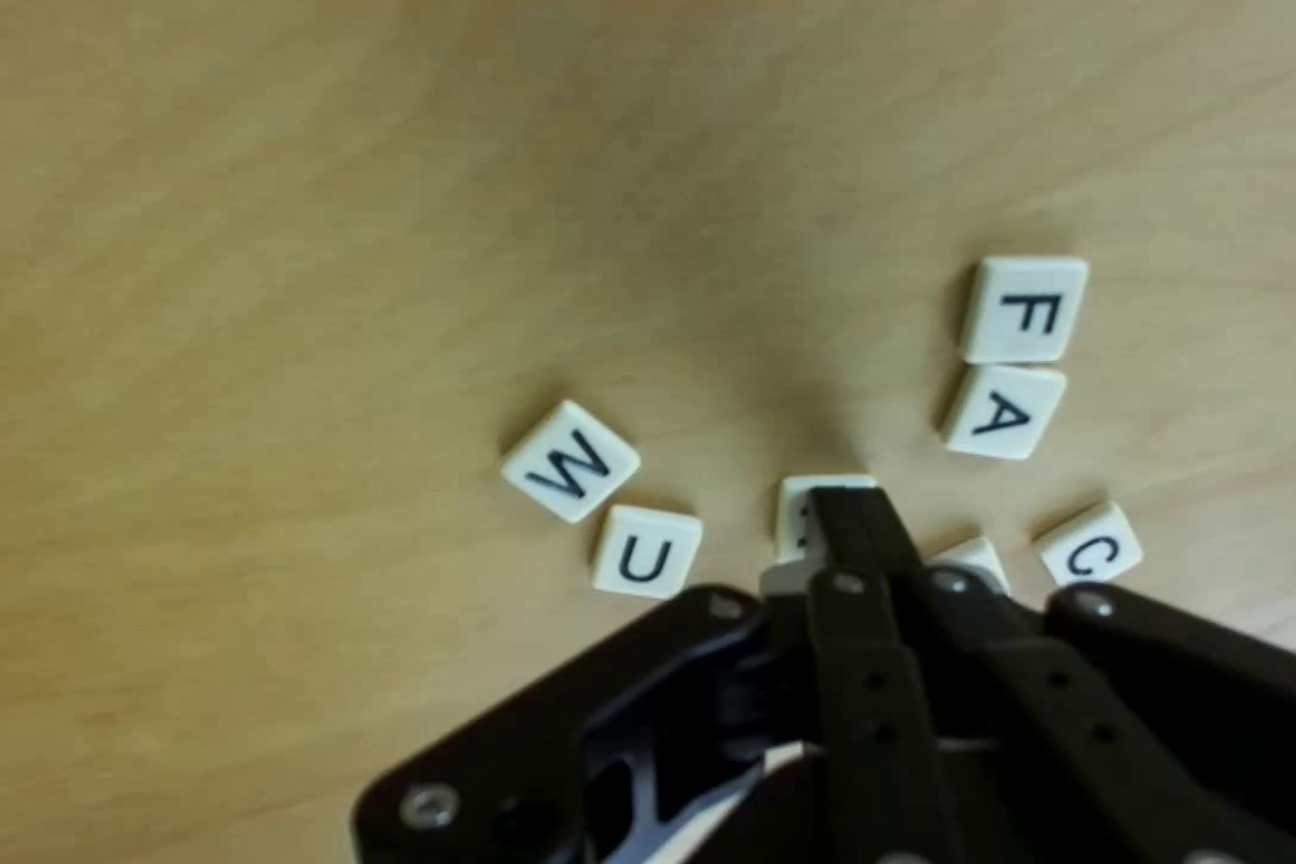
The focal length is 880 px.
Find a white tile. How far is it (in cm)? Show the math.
Position in the image: (574, 460)
Endpoints: (534, 500), (606, 427)
Size in pixels = sqrt((606 - 534)**2 + (500 - 427)**2) = 103 px
Real size ~ 1.9 cm
Depth = focal length * real size / size in pixels = 880 * 1.9 / 103 = 16.2 cm
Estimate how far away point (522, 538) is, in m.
0.169
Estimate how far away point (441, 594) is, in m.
0.173
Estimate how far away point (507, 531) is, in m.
0.167
